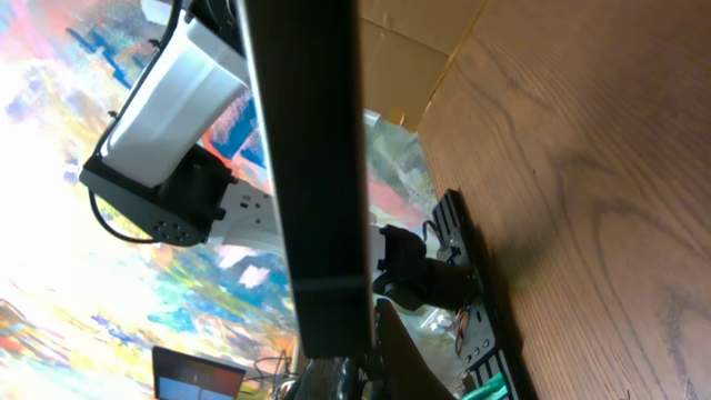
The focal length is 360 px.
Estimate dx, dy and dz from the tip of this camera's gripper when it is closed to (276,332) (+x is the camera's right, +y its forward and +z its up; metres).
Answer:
(-0.336, 1.500, -0.562)

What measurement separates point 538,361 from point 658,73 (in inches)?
12.12

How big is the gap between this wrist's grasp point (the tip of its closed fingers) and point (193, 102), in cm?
23.4

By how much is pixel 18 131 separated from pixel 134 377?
146.7 centimetres

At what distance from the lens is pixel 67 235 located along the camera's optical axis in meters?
1.239

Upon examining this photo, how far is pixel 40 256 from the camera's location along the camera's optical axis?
1.310 m

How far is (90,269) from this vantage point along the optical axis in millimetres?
1355

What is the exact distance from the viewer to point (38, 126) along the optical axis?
0.979 meters

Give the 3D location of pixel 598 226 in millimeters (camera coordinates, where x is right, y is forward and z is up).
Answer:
(244, 354, -28)

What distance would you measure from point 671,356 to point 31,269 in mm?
1823

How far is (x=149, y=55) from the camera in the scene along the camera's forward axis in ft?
2.846

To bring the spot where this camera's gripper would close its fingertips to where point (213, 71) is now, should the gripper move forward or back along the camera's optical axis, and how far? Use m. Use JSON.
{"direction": "forward", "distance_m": 0.151}

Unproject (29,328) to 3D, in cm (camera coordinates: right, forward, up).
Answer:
(-144.5, 160.1, -58.4)

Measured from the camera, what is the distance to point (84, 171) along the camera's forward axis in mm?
311

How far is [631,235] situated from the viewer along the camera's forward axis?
319mm

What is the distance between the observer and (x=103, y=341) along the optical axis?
5.509ft

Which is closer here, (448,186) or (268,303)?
(448,186)

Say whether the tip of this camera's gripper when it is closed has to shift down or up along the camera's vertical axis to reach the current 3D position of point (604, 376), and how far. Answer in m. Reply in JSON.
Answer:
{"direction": "down", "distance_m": 0.117}

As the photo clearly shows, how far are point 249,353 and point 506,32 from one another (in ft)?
5.480

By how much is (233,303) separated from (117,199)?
1.250 m

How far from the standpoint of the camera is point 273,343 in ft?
5.411

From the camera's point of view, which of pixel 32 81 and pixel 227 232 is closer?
pixel 227 232

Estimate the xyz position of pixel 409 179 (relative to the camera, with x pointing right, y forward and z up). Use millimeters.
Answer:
(171, 1077, 56)

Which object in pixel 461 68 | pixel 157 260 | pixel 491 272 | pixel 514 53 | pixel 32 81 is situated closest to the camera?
pixel 491 272

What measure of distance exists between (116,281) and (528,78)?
5.101 ft

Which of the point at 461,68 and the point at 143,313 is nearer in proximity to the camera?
the point at 461,68

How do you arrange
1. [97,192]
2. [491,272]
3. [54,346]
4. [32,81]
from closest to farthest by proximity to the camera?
[97,192] → [491,272] → [32,81] → [54,346]
